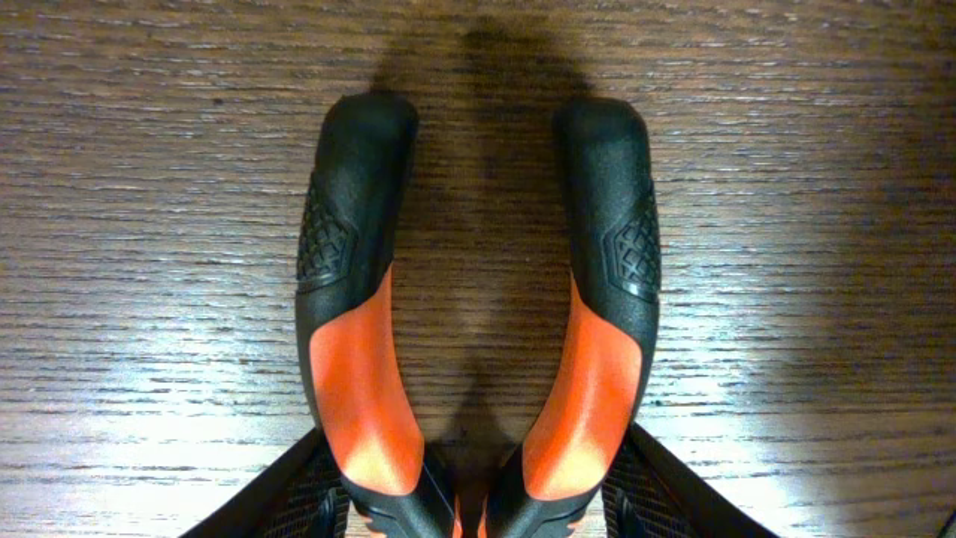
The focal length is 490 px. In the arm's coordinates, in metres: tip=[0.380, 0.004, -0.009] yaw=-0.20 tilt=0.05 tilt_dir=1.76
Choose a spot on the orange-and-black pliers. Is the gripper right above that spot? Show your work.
Orange-and-black pliers: at (545, 486)
Where the gripper would land: (474, 438)
Gap right in the picture ~ 0.011 m
Gap up in the picture ~ 0.013 m (measured in the arm's xy plane; from this camera angle, the point appears below the landing spot)
Picture right, in the arm's axes = (cos(yaw), sin(yaw)) = (cos(-0.20), sin(-0.20)) = (0.980, -0.199)
Picture up, in the arm's axes = (-sin(yaw), cos(yaw)) = (0.199, 0.980)
Move = gap right * picture right + gap up * picture up = 0.011 * (0.980, -0.199) + 0.013 * (0.199, 0.980) = (0.013, 0.011) m
New position = tip + move = (0.380, 0.004) + (0.013, 0.011) = (0.393, 0.015) m
Length of the move = sqrt(0.013**2 + 0.011**2) = 0.017 m
Lined up (within 0.02 m)? 0.017 < 0.02, so yes
